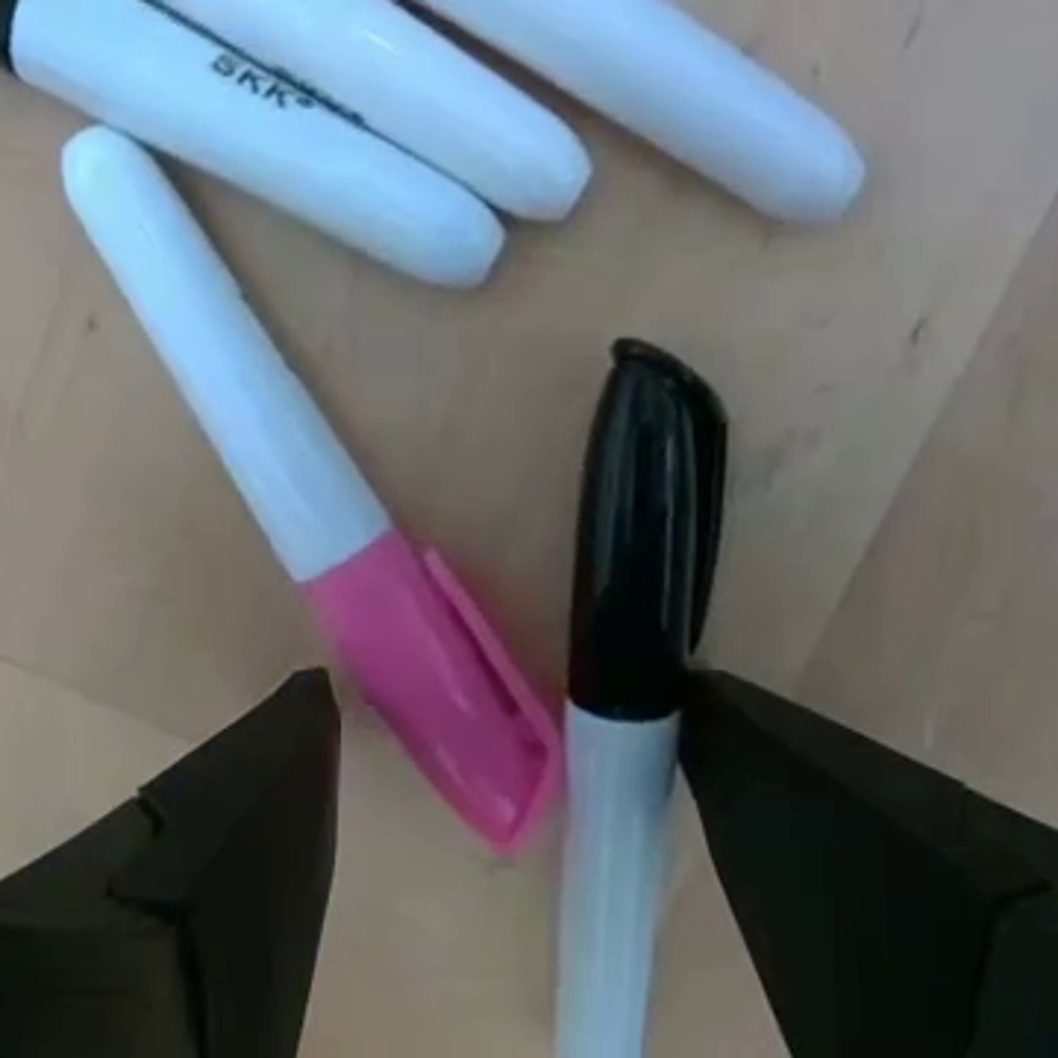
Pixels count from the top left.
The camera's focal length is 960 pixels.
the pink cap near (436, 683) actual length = 35mm
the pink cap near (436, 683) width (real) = 15mm
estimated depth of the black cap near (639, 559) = 95mm
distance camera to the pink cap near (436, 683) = 101mm
